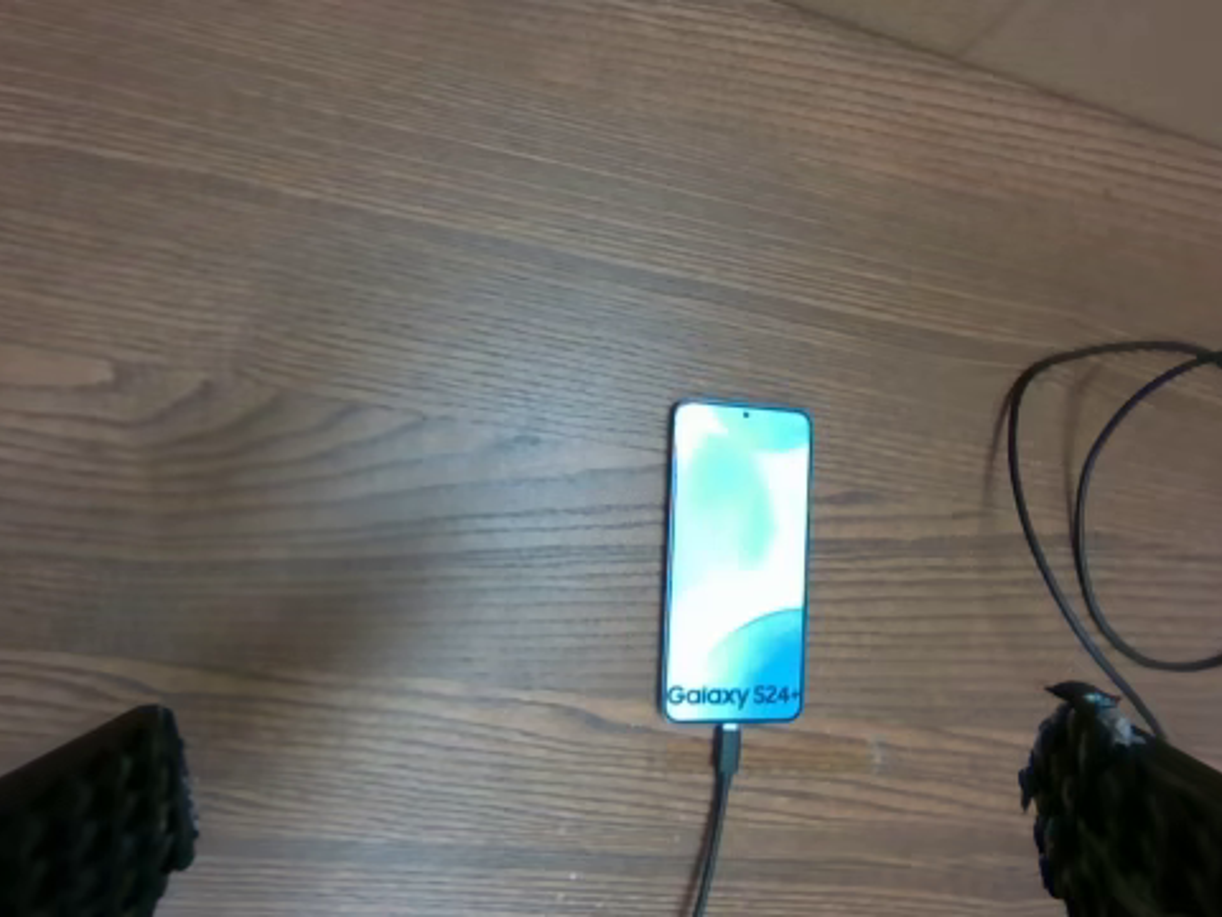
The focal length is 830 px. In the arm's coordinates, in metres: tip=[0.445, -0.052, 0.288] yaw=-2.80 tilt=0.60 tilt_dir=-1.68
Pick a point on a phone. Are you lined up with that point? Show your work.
Phone: at (742, 444)
Where the gripper would land if lowered straight down: (399, 579)
Offset right in the picture ≈ 0.166 m
Offset up in the picture ≈ 0.066 m
Picture right, in the arm's axes = (cos(yaw), sin(yaw)) = (cos(-2.80), sin(-2.80)) = (-0.942, -0.335)
Picture up, in the arm's axes = (-sin(yaw), cos(yaw)) = (0.335, -0.942)
Move = offset right × picture right + offset up × picture up = 0.166 × (-0.942, -0.335) + 0.066 × (0.335, -0.942) = (-0.134, -0.118) m
Goal = tip + move = (0.445, -0.052) + (-0.134, -0.118) = (0.311, -0.170) m
Length of the move = √((-0.134)² + (-0.118)²) = 0.179 m
Lined up (within 0.02 m)? 0.179 ≥ 0.02, so no
